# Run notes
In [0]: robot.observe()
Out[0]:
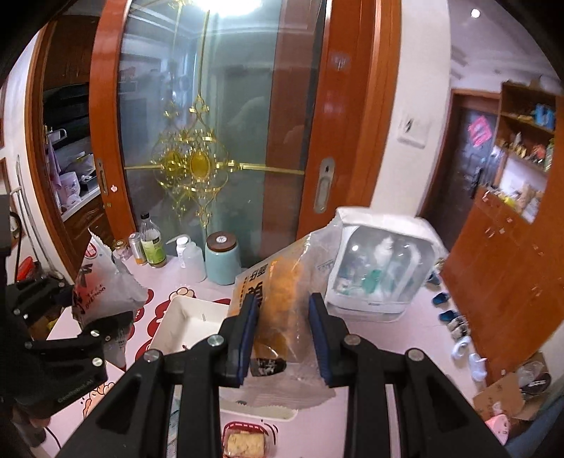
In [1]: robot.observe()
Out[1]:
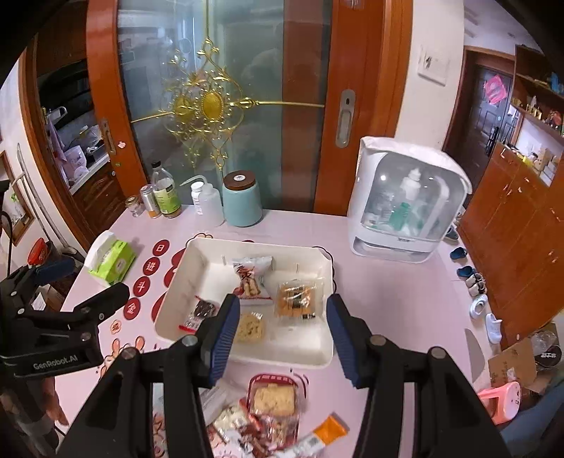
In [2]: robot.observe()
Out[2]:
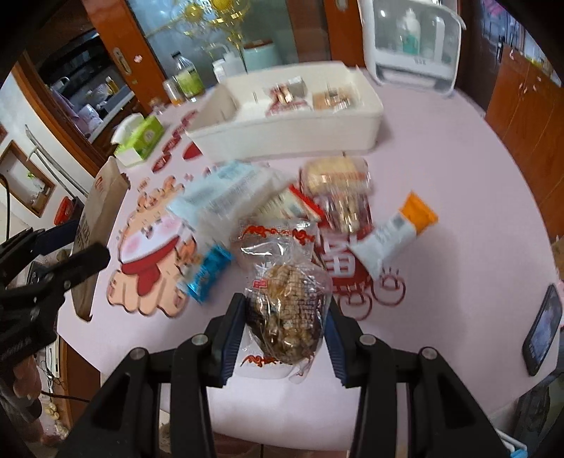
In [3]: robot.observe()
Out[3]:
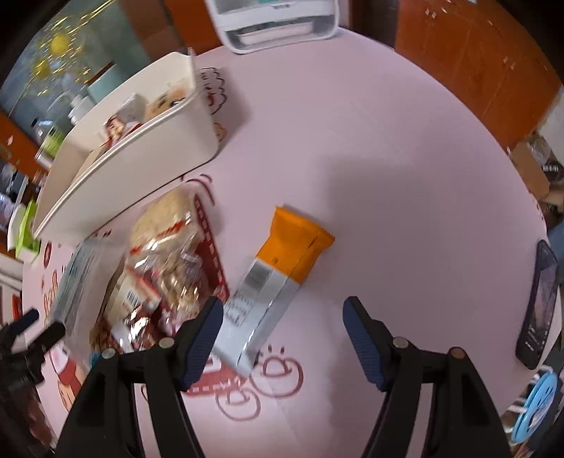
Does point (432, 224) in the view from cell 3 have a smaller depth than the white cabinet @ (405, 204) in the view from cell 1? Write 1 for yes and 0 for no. 1
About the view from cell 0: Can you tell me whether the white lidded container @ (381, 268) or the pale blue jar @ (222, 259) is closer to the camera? The white lidded container.
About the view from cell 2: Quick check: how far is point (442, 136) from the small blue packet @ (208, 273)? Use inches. Roughly 19.4 inches.
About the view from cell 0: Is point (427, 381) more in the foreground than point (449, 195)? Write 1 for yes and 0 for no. 1
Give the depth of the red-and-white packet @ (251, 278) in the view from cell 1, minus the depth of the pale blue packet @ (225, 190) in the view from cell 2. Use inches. 6.2 inches.
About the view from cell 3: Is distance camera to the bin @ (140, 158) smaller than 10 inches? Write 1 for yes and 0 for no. 1
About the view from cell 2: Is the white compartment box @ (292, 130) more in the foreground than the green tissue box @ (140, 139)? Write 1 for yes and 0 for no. 1
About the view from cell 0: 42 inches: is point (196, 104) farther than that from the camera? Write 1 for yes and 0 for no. 0
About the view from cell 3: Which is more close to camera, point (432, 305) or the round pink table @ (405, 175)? Point (432, 305).
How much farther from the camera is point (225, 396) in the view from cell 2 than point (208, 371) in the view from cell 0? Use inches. 5.5 inches.
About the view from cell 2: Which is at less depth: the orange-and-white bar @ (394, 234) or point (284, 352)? Point (284, 352).
